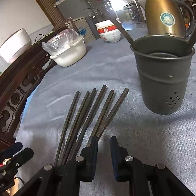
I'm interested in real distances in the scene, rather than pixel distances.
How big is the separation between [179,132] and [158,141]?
0.036m

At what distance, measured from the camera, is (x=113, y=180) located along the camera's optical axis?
10.7 cm

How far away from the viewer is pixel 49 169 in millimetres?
58

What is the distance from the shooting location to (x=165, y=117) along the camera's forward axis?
0.441ft

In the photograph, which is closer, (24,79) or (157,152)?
(157,152)

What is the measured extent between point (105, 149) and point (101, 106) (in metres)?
0.086

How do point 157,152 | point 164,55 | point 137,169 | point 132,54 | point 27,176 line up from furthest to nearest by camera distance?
point 132,54
point 27,176
point 164,55
point 157,152
point 137,169

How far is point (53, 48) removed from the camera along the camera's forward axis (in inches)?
15.00

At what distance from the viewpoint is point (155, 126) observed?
133mm

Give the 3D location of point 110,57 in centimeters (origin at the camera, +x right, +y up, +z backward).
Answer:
(4.0, 14.2, -34.0)

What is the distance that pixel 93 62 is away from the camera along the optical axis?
0.358 m

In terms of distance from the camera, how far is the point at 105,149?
14.4 cm

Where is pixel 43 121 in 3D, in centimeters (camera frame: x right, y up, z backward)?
(-15.5, -6.1, -26.0)

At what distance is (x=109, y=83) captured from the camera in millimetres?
241

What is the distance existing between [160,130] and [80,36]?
473 mm

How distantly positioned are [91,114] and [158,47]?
0.553 feet

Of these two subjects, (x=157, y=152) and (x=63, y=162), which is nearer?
(x=157, y=152)

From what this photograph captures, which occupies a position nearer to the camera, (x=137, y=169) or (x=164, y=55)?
(x=137, y=169)

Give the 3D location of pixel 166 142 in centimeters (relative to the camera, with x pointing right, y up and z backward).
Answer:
(9.3, -5.9, -11.0)

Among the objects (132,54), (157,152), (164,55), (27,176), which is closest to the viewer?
(157,152)

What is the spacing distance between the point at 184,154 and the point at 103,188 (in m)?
0.122

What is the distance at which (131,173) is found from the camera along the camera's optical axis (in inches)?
2.39

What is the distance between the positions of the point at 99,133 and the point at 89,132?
0.020 meters
